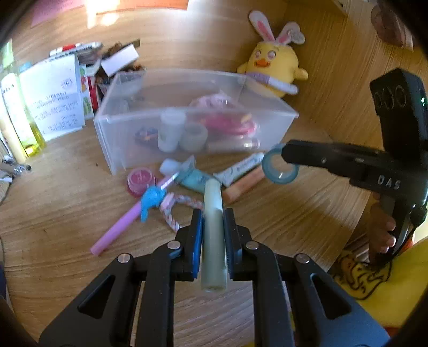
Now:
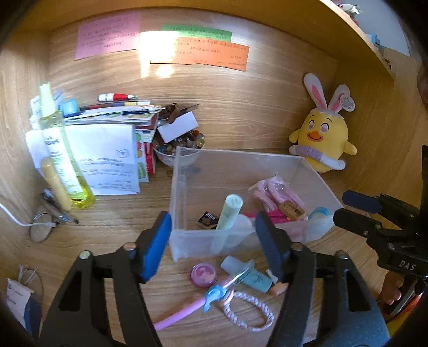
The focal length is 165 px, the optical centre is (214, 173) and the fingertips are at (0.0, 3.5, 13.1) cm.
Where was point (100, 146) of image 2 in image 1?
[47, 83]
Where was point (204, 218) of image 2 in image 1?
[141, 131]
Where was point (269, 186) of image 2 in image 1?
[212, 101]
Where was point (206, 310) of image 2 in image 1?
[145, 220]
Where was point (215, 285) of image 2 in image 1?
[152, 187]
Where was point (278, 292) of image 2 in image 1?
[232, 197]
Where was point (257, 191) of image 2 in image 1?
[198, 104]
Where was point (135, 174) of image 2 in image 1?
[80, 107]
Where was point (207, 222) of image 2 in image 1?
[145, 134]
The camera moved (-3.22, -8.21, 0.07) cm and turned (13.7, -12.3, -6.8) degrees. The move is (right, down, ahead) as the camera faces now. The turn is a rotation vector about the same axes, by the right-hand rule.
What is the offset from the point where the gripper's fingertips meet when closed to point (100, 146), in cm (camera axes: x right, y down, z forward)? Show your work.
In image 1: (47, 83)
Lens distortion: too large to triangulate
Depth: about 19.1 cm
Right of the camera: about -16.1 cm
Down from the camera: about -3.8 cm
Offset = (right, down, depth) - fingertips = (-16.1, -3.8, 19.1) - (0.0, 3.5, 13.1) = (-16.1, -7.3, 6.0) cm
Between the fingers? no
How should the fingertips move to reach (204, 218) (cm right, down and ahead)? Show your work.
In image 1: (141, 131)
Lens distortion: too large to triangulate
Depth: about 23.5 cm
Right of the camera: about -1.4 cm
Down from the camera: about 6.6 cm
Offset = (right, down, depth) - fingertips = (-1.4, 6.6, 23.5) - (0.0, 3.5, 13.1) = (-1.4, 3.1, 10.4) cm
Between the fingers? no
